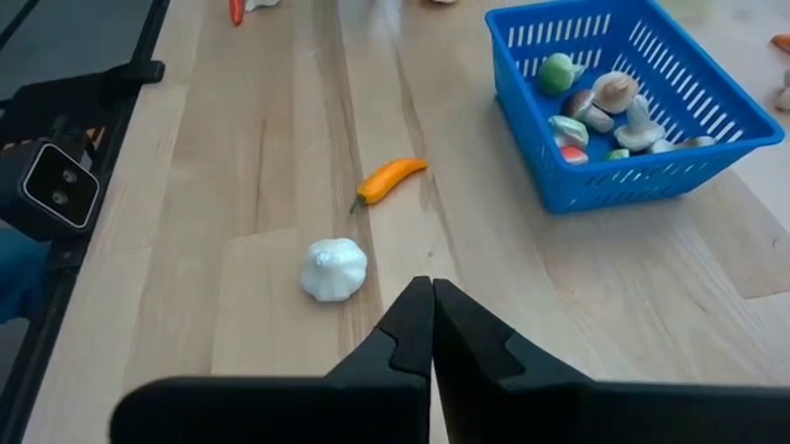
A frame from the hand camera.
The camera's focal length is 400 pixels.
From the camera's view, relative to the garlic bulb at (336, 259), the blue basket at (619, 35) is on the right.
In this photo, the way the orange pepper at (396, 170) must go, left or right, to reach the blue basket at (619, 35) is right.
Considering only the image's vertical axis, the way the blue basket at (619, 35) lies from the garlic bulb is up.
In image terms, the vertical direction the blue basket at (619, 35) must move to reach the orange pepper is down.
